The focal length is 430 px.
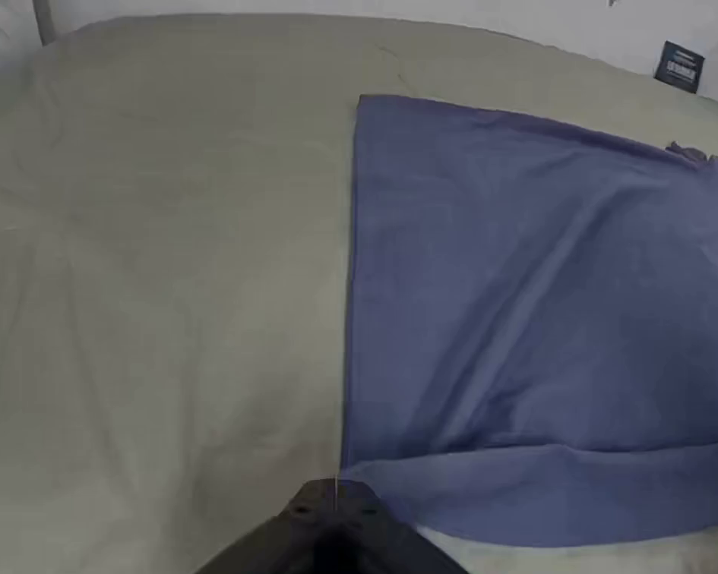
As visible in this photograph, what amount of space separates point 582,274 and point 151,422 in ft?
0.97

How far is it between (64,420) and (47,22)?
1.39 m

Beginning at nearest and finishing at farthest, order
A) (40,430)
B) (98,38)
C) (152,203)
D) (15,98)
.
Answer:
(40,430) → (152,203) → (15,98) → (98,38)

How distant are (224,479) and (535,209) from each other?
1.013 ft

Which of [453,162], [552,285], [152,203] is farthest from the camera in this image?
[453,162]

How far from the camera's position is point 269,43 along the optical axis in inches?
26.24

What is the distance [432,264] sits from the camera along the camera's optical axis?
29.3 centimetres

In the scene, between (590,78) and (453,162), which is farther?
(590,78)

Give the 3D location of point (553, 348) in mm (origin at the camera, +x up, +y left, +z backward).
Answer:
(-36, -118, -243)

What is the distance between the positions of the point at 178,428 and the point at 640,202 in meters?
0.43

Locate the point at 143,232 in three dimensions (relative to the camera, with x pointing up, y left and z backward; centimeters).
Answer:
(4.3, 16.2, -29.8)

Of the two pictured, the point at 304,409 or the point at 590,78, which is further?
the point at 590,78

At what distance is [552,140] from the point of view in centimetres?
42.9

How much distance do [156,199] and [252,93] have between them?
0.764ft

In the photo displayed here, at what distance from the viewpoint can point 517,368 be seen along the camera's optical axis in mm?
234

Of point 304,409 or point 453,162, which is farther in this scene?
point 453,162

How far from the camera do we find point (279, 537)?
0.08 m

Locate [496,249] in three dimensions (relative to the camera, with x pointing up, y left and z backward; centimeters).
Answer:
(2.8, -10.1, -30.8)

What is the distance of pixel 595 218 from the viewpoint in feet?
1.10

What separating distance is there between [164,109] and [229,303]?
0.33 meters

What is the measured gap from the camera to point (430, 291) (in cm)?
27.6

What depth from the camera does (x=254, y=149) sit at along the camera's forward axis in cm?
38.9

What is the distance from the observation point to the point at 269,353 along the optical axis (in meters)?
0.24
